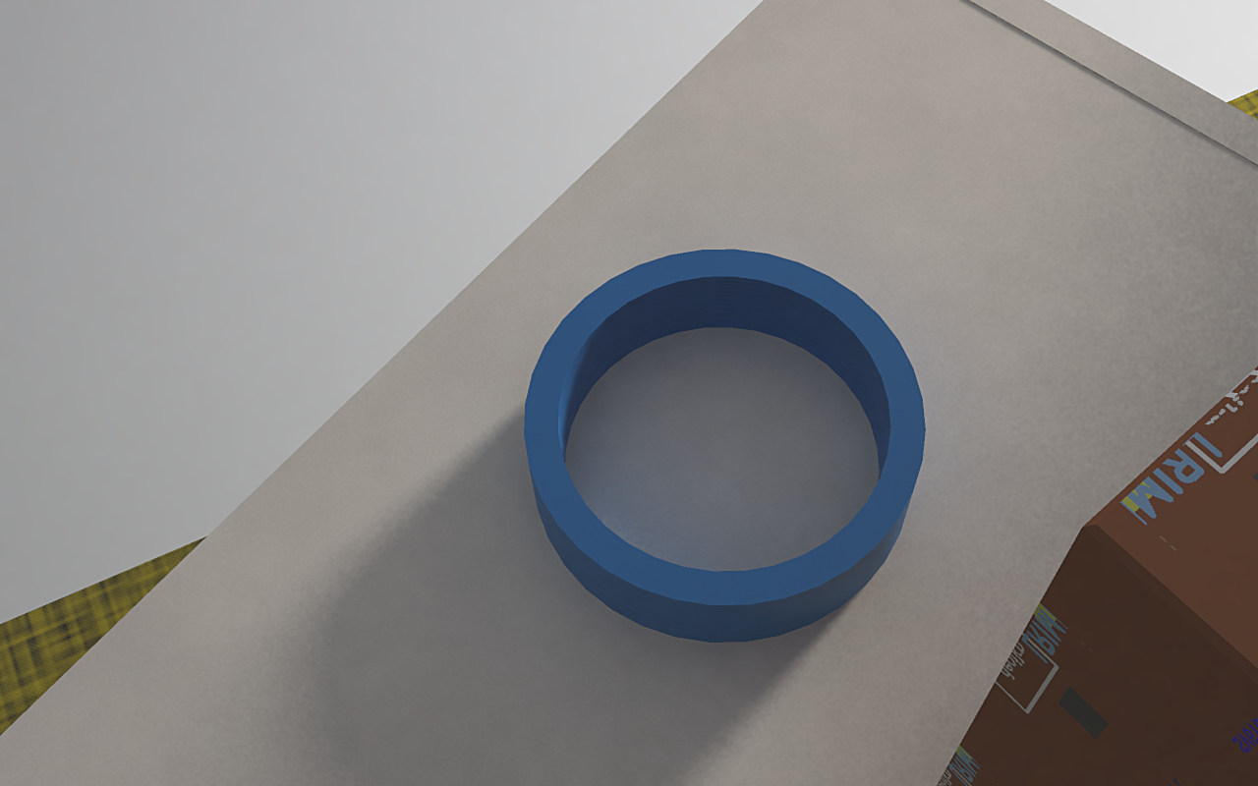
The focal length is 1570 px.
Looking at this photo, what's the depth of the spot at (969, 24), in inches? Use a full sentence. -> Relative to the camera, the spot at (969, 24) sits at a depth of 17.4 in.
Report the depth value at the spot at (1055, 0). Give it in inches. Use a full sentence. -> The distance between the camera and the spot at (1055, 0) comes out to 70.9 in.
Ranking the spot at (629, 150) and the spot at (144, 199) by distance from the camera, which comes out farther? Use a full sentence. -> Between the spot at (144, 199) and the spot at (629, 150), the one that lies farther from the camera is the spot at (144, 199).
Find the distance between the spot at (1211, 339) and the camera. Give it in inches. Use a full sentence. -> The spot at (1211, 339) sits 15.4 in from the camera.
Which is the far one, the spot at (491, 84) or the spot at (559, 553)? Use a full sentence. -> Between the spot at (491, 84) and the spot at (559, 553), the object deeper in the scene is the spot at (491, 84).
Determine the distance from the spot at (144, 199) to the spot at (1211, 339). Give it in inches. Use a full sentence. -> Between the spot at (144, 199) and the spot at (1211, 339), the distance is 58.6 in.
